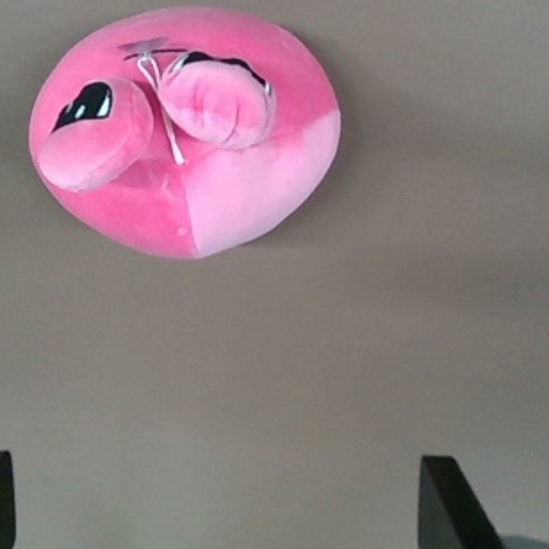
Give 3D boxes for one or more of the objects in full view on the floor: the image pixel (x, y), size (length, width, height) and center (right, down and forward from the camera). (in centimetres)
1. pink plush toy: [182, 132]; [15.9, 13.3, 19.5]; [-4.6, -8.4, 39.3] cm

